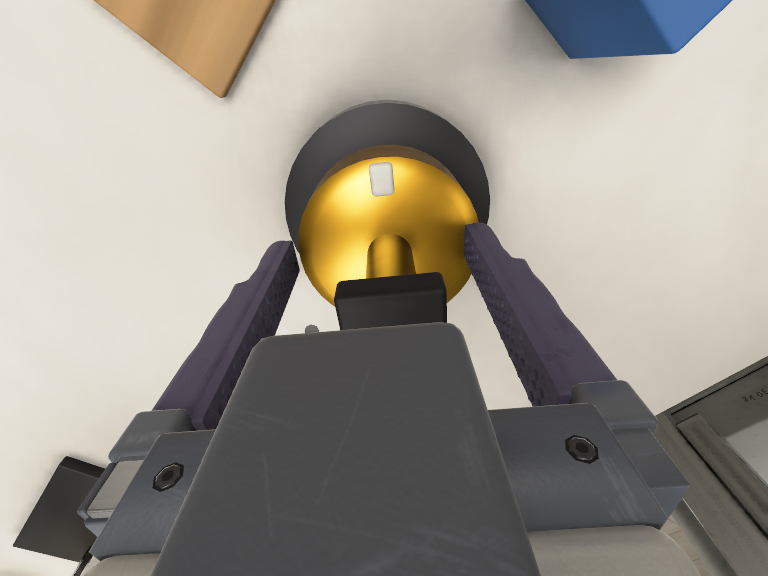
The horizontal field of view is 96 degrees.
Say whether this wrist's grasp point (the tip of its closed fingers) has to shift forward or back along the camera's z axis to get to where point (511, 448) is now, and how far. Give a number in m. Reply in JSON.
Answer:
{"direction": "back", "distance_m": 0.111}

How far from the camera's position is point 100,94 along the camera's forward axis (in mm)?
194

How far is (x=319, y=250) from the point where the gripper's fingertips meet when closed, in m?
0.03

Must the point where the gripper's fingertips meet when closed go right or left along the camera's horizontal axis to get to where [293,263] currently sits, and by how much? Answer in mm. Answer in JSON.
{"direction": "left", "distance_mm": 40}

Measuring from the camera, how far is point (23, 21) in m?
0.18

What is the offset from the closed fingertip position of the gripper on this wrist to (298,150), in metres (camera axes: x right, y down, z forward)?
(-0.050, -0.064, 0.044)

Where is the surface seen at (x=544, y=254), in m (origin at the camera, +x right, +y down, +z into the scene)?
(0.116, -0.024, 0.251)

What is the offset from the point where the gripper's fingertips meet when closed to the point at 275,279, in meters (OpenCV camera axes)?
(-0.041, 0.016, -0.031)

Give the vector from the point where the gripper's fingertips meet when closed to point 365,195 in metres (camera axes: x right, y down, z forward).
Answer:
(-0.006, -0.022, -0.014)

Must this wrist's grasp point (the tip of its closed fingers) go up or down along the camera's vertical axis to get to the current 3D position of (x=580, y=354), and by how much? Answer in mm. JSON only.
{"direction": "down", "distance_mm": 36}

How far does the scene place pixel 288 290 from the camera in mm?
150

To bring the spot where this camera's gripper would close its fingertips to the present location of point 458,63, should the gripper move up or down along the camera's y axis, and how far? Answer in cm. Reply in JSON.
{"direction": "up", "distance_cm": 10.3}

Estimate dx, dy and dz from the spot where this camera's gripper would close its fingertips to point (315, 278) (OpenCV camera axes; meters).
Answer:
(-0.033, 0.014, 0.010)

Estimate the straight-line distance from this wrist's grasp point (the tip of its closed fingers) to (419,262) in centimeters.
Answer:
2.1

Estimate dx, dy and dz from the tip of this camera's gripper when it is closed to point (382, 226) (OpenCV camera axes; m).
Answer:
(0.001, -0.009, -0.006)

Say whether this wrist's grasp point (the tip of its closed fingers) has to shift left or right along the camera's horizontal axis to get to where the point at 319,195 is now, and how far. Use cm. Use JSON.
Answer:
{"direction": "left", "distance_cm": 2.7}

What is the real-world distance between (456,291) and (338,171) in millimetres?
85

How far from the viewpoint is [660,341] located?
297 millimetres

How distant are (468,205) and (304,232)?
7.8 cm

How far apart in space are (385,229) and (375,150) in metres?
0.04
